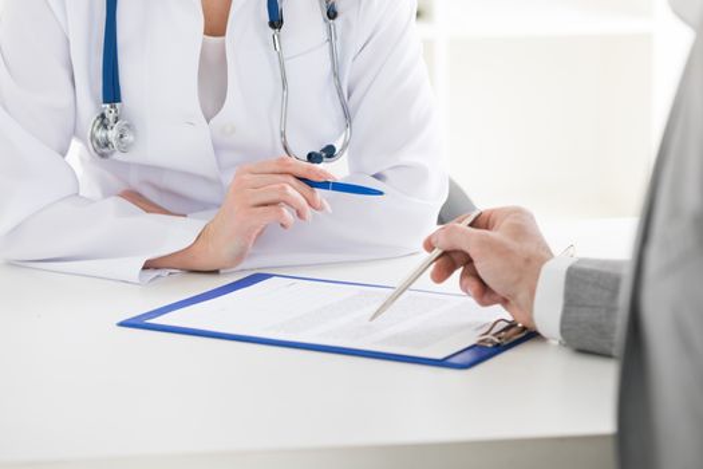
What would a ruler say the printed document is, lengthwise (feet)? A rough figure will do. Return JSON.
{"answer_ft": 1}
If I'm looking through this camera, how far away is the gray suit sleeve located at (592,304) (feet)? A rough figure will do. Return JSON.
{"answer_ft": 5}
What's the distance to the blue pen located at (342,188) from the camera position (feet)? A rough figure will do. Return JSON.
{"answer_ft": 6}
